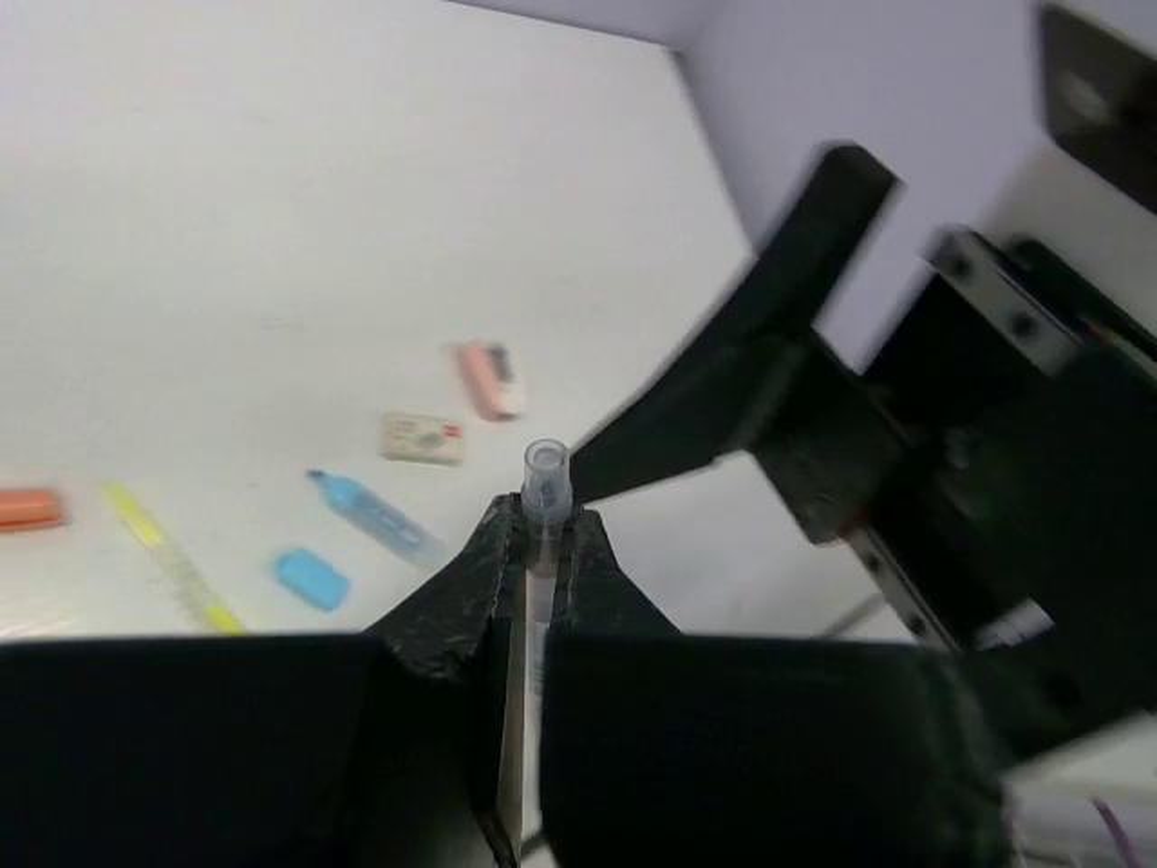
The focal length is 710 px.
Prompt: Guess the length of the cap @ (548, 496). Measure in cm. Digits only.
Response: 1.7

